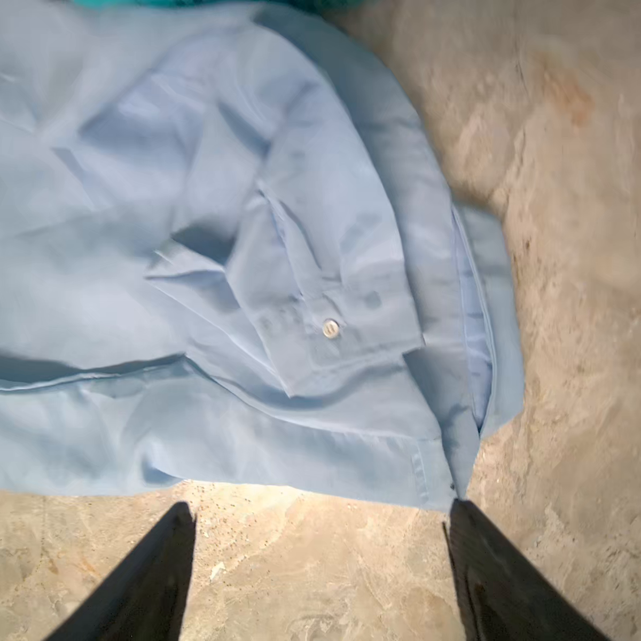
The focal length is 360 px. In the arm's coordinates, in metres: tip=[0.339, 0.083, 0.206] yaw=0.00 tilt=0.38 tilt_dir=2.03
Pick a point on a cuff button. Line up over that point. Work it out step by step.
Cuff button: at (330, 327)
Where the gripper would land: (354, 356)
Gap right in the image ~ -0.018 m
Gap up in the image ~ 0.019 m
Image right, in the arm's axes = (cos(yaw), sin(yaw)) = (cos(0.00), sin(0.00)) = (1.000, 0.000)
Image up, in the arm's axes = (-sin(yaw), cos(yaw)) = (0.000, 1.000)
Move = gap right * image right + gap up * image up = -0.018 * (1.000, 0.000) + 0.019 * (0.000, 1.000) = (-0.018, 0.019) m
New position = tip + move = (0.339, 0.083) + (-0.018, 0.019) = (0.321, 0.102) m
Distance to move = sqrt((-0.018)**2 + 0.019**2) = 0.026 m
Lined up before moving (within 0.02 m)? 0.026 >= 0.02, so no
